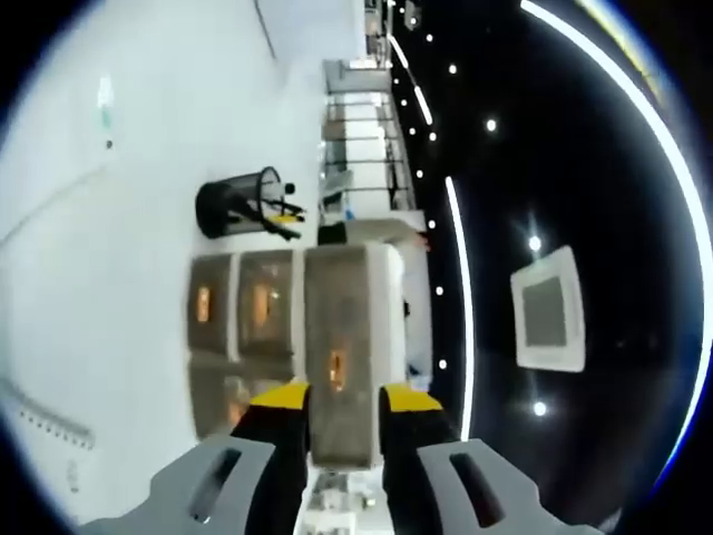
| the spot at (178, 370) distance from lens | 193 millimetres |
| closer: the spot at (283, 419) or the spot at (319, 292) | the spot at (283, 419) |
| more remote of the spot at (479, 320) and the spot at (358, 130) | the spot at (358, 130) |
